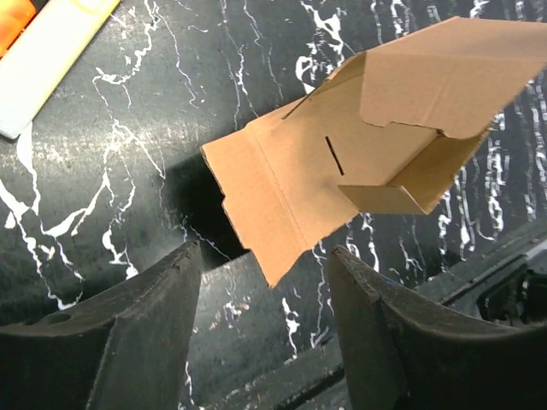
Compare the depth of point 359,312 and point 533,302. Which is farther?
point 533,302
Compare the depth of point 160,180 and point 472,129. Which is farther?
point 160,180
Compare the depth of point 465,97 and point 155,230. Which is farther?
point 155,230
